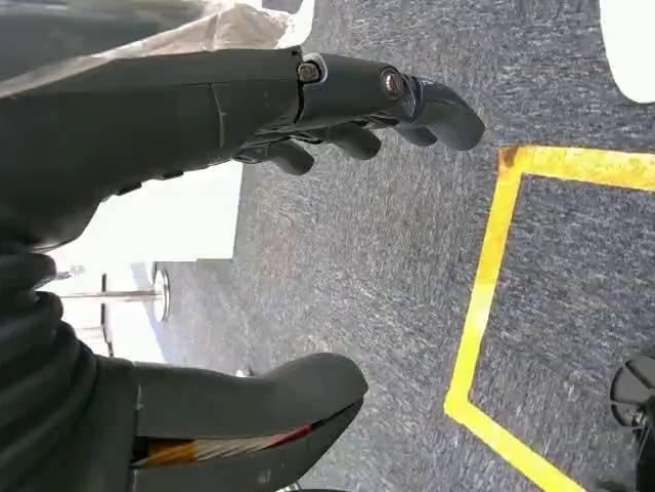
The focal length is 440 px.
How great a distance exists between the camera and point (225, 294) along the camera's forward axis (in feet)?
6.56

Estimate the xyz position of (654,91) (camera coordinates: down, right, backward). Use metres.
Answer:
(-0.209, 0.442, -0.556)

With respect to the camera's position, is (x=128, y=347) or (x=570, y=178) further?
(x=128, y=347)

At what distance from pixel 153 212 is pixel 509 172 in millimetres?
1478

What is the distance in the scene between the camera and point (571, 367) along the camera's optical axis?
0.65 m

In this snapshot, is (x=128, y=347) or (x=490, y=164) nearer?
(x=490, y=164)

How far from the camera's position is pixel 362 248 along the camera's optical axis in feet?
3.83

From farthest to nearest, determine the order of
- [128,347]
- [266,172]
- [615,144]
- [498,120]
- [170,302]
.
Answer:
[128,347] > [170,302] > [266,172] > [498,120] > [615,144]

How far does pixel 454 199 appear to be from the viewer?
89.5cm

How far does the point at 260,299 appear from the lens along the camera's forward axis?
1.70m

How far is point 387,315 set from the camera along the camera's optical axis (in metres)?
1.07

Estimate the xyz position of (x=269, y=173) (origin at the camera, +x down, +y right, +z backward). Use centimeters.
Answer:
(-27.8, -21.8, -171.2)

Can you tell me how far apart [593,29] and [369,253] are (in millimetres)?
679

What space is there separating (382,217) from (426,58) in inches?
15.17

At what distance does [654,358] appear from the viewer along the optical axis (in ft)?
1.79

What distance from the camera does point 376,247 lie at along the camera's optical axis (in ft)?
3.67

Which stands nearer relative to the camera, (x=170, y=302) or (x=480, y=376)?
(x=480, y=376)

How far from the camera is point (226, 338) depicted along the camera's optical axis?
1962 mm

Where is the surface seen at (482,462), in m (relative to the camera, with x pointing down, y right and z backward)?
(0.406, 0.291, -0.795)

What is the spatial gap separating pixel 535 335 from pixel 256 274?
1.21 m

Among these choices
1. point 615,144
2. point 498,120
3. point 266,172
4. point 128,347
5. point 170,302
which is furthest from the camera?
point 128,347

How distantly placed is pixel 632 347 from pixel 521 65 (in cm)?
51.4

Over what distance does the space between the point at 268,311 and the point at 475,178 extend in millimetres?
1004
